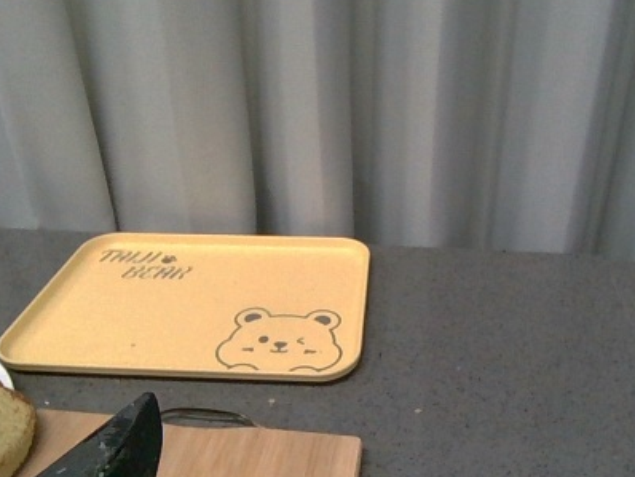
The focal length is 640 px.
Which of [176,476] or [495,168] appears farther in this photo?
[495,168]

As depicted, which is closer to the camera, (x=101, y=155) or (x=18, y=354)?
(x=18, y=354)

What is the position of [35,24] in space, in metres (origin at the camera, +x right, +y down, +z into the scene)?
(-0.270, -0.205, 0.634)

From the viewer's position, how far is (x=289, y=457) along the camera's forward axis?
417 mm

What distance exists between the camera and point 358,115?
693 millimetres

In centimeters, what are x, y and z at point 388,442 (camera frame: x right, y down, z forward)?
(5.1, 14.7, 44.8)

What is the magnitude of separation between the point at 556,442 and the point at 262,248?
38.4 centimetres

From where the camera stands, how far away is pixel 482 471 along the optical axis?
42.0 centimetres

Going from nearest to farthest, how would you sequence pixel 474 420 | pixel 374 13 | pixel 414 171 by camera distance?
1. pixel 474 420
2. pixel 374 13
3. pixel 414 171

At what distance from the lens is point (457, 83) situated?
640mm

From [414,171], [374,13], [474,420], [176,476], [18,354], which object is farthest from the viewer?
[414,171]

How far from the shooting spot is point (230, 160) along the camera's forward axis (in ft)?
2.29

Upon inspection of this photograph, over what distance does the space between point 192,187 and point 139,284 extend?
12.1cm

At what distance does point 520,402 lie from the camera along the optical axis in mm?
478

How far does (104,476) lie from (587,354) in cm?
52.1

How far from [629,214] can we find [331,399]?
418mm

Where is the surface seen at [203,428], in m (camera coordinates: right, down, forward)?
(-0.080, 0.134, 0.448)

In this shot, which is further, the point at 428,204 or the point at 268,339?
the point at 428,204

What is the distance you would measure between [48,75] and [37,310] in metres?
0.24

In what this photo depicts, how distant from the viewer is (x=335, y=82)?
0.65 metres

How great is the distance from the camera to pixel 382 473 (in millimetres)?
423

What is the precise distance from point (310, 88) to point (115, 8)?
0.20 metres

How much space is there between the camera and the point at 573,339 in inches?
21.61
